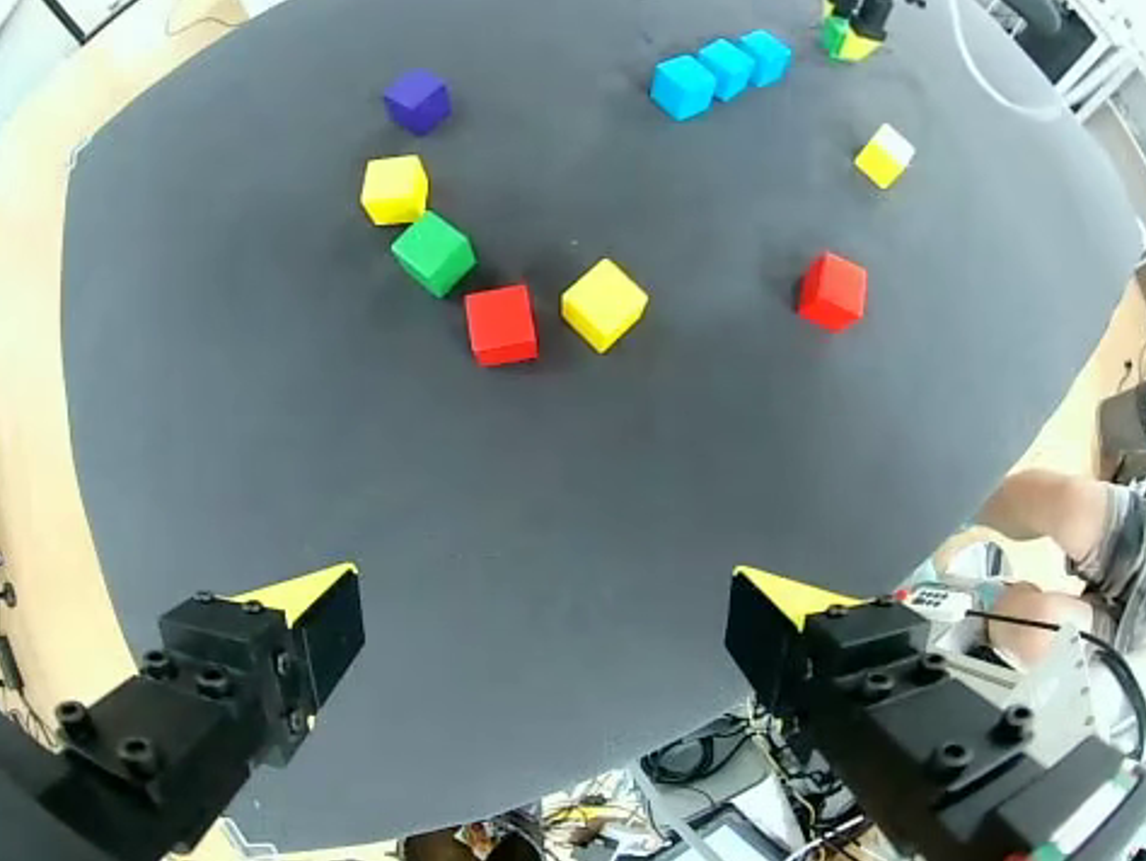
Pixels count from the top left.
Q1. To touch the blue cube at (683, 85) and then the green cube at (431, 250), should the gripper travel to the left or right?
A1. left

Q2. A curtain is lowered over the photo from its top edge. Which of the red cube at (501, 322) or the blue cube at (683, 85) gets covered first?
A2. the blue cube

